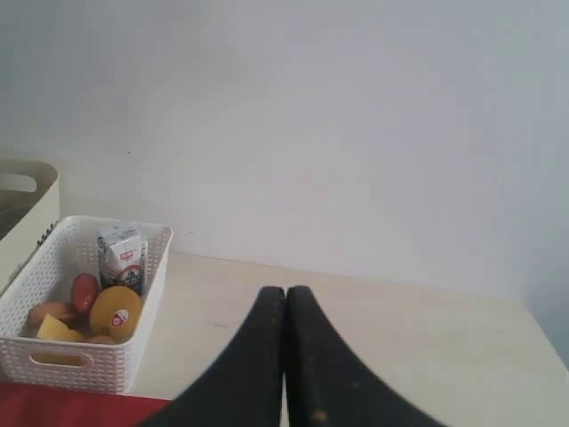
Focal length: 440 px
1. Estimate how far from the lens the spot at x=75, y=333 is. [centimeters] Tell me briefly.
The depth of the spot at x=75, y=333 is 51.0 centimeters.
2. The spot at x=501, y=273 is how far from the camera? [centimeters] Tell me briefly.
The spot at x=501, y=273 has a depth from the camera of 68.3 centimeters.
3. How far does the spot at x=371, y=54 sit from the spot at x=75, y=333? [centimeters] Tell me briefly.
The straight-line distance between the spot at x=75, y=333 and the spot at x=371, y=54 is 47.9 centimeters.
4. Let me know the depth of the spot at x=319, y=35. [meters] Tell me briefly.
The spot at x=319, y=35 sits 0.527 meters from the camera.
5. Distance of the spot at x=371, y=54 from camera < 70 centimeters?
Yes
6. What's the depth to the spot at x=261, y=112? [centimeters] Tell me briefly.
The spot at x=261, y=112 has a depth from the camera of 57.9 centimeters.
